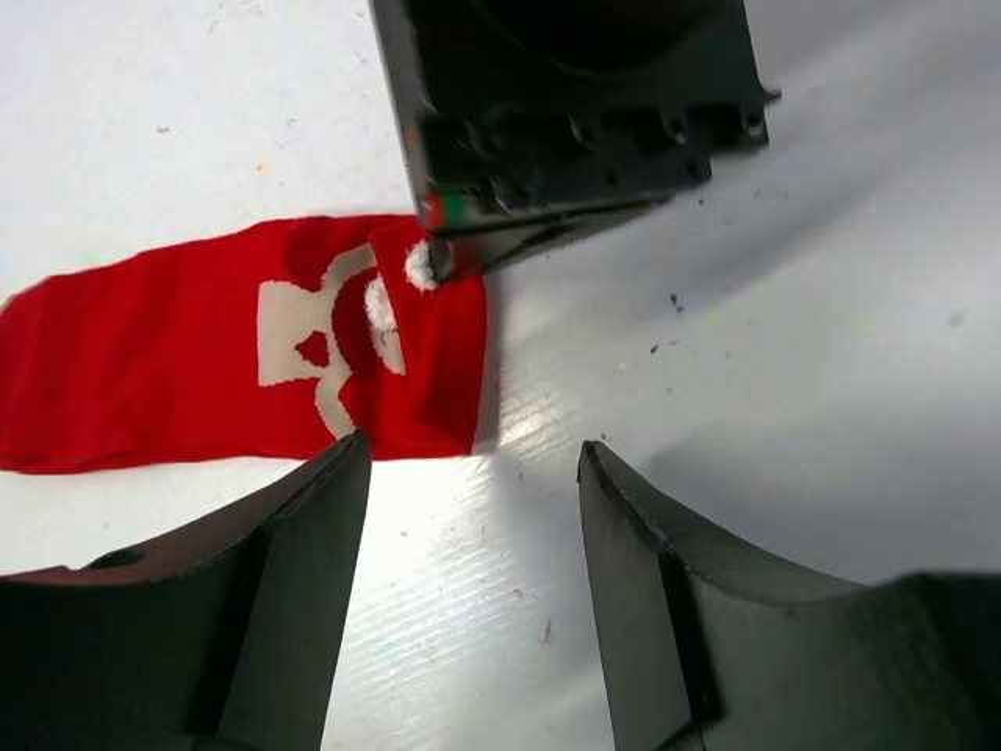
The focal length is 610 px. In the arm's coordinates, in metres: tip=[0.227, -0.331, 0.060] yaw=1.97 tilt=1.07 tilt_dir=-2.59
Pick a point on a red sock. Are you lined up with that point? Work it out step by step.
Red sock: pixel (235, 344)
Spot straight below the gripper: (522, 461)
Gap right in the image ≈ -0.099 m
Gap up in the image ≈ 0.038 m
Image right, in the arm's axes = (cos(yaw), sin(yaw)) = (cos(1.97), sin(1.97)) = (-0.389, 0.921)
Image up, in the arm's axes = (-sin(yaw), cos(yaw)) = (-0.921, -0.389)
Move = gap right × image right + gap up × image up = -0.099 × (-0.389, 0.921) + 0.038 × (-0.921, -0.389) = (0.004, -0.106) m
Goal = tip + move = (0.227, -0.331) + (0.004, -0.106) = (0.231, -0.437) m
Length of the move = √(0.004² + (-0.106)²) = 0.106 m
Lined up (within 0.02 m)? 0.106 ≥ 0.02, so no
